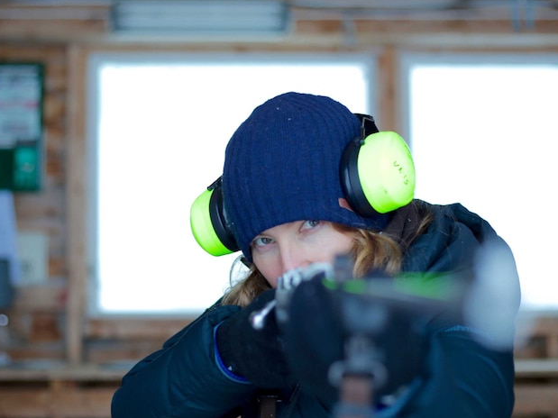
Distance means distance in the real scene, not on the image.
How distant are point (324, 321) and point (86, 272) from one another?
4.12 metres

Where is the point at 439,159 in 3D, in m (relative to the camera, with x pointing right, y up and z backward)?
(1.07, 0.33, -4.89)

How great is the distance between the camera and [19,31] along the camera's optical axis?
4.55 meters

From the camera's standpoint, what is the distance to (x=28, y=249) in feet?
15.4

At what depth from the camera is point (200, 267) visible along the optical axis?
476 centimetres

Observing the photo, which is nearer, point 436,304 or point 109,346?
point 436,304

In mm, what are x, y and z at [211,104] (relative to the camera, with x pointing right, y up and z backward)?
(-452, 700, -4813)

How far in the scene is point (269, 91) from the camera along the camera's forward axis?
485cm

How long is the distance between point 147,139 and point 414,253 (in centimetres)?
380

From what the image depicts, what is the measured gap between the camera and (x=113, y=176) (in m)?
4.78

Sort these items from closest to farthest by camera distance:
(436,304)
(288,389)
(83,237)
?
(436,304) → (288,389) → (83,237)

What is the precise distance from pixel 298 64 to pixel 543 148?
173 cm

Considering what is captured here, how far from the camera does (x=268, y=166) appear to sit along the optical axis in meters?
1.26

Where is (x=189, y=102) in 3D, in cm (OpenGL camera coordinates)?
(-60, 71, -482)

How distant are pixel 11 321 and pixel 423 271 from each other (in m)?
4.09

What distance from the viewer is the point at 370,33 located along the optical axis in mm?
4715

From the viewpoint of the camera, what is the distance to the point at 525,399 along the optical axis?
4365 millimetres

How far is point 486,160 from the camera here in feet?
16.1

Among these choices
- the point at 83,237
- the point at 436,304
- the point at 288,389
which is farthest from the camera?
the point at 83,237

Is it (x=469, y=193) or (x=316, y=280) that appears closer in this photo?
(x=316, y=280)

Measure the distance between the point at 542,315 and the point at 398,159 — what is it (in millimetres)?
3967

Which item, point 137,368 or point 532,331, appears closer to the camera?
point 137,368

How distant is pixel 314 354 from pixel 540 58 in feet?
15.4
